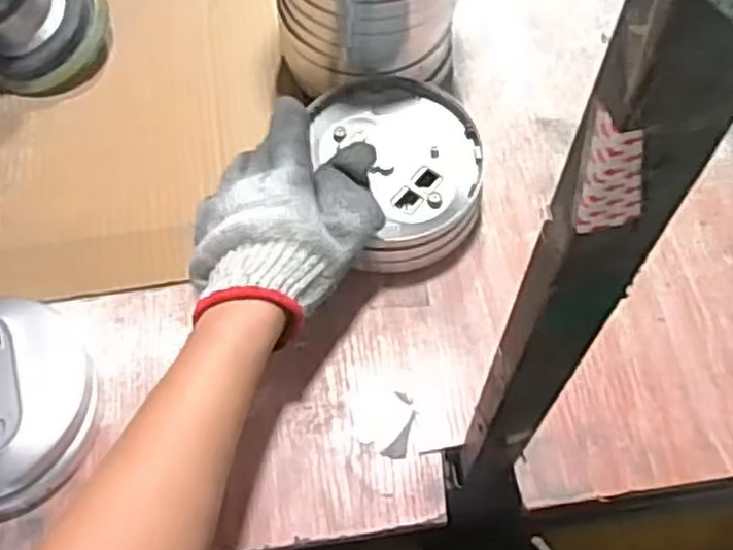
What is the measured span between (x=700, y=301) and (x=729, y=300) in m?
0.02

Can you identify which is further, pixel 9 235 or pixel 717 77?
pixel 9 235

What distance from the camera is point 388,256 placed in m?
0.57

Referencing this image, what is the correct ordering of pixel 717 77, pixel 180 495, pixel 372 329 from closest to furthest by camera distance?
pixel 717 77, pixel 180 495, pixel 372 329

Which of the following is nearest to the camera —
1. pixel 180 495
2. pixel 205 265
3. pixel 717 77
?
pixel 717 77

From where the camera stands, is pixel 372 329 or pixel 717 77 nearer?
pixel 717 77

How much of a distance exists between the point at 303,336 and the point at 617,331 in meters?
0.21

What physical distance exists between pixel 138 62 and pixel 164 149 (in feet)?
0.30

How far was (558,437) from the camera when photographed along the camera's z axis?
51.7 cm

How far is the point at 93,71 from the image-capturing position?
2.163 ft

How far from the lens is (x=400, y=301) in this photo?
0.56 m

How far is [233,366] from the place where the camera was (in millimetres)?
429

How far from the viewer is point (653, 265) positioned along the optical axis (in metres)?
0.56

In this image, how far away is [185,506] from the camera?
1.234ft

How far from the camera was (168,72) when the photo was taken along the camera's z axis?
2.135 feet

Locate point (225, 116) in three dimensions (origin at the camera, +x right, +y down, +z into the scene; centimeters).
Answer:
(-11.2, -12.6, 63.2)

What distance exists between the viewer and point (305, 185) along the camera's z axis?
1.631ft

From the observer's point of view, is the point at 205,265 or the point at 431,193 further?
the point at 431,193

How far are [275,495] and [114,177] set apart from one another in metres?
0.28

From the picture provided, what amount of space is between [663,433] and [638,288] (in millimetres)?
101

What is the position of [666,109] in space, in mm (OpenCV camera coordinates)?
(70, -38, 187)

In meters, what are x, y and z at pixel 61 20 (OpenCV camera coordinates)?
(-0.244, -0.203, 0.630)

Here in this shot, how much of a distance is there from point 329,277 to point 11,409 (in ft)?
0.70
